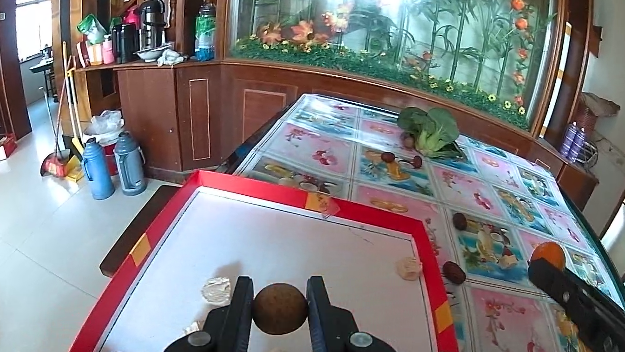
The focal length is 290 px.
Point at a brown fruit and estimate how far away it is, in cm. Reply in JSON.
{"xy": [279, 308], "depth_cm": 10.7}
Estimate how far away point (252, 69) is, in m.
1.292
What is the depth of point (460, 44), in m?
1.034
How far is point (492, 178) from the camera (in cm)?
48.3
